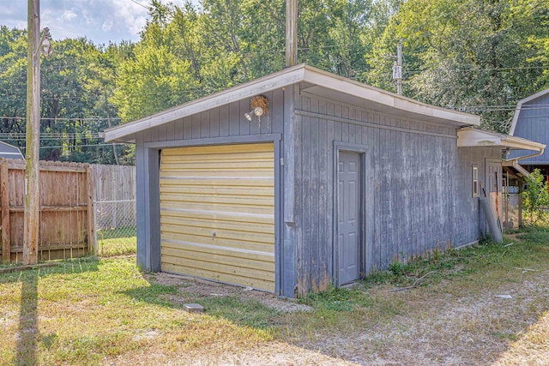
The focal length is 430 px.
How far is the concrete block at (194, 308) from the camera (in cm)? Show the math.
Endpoints: (182, 307), (204, 308)
Actual span ≈ 23.5 cm
Apparent span = √((204 − 182)² + (308 − 307)²) = 22 px
Distance = focal length × actual span / apparent span = 430 × 23.5 / 22 = 459.3 cm
